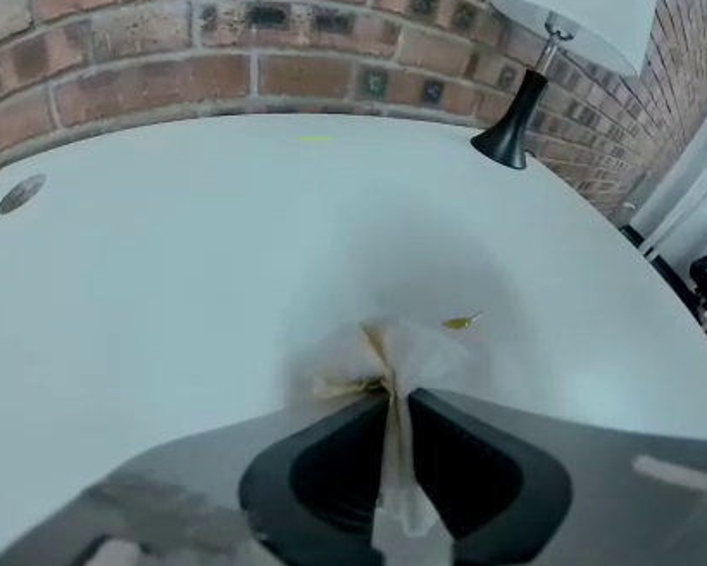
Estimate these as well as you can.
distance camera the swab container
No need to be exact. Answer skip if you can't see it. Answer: skip
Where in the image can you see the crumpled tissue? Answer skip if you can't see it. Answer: column 414, row 351
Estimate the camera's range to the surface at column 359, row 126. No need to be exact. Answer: 12 in
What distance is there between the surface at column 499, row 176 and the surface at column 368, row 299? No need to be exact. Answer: 10 in
